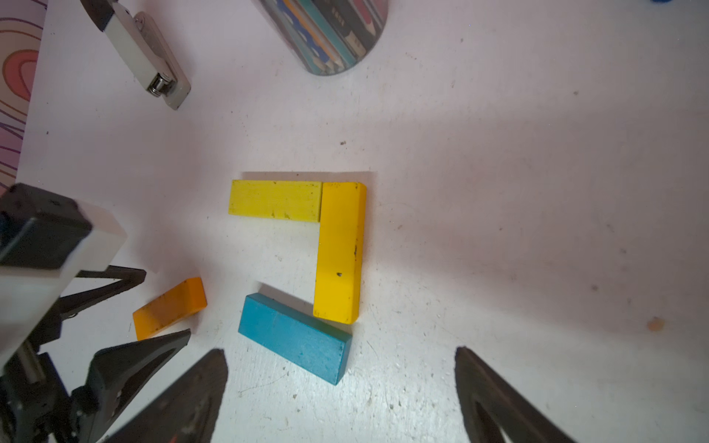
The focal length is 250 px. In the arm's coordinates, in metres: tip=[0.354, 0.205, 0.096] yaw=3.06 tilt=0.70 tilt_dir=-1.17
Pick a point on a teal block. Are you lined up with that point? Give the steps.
Teal block: pixel (294, 337)
Spot straight below the gripper: (393, 317)
Error right in the picture: about -0.072 m
Error up in the picture: about -0.017 m
Picture right, in the arm's axes = (cos(yaw), sin(yaw)) = (cos(3.06), sin(3.06)) = (-0.997, 0.082)
Picture up, in the arm's axes = (-sin(yaw), cos(yaw)) = (-0.082, -0.997)
Move = error right * picture right + error up * picture up = -0.072 * (-0.997, 0.082) + (-0.017) * (-0.082, -0.997) = (0.073, 0.011) m
Target = tip + move = (0.354, 0.205) + (0.073, 0.011) = (0.427, 0.216) m
Length of the move = sqrt(0.073^2 + 0.011^2) = 0.074 m
Lined up (within 0.02 m)? 0.074 >= 0.02, so no
